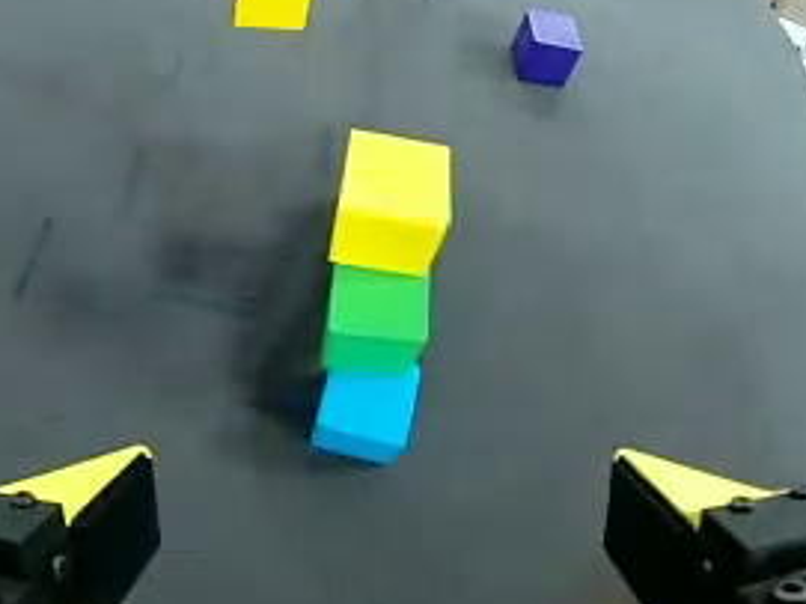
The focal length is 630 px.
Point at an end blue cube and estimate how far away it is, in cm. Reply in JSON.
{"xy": [367, 412], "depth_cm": 20.0}
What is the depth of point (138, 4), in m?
0.33
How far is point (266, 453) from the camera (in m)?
0.21
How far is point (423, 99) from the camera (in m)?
0.33
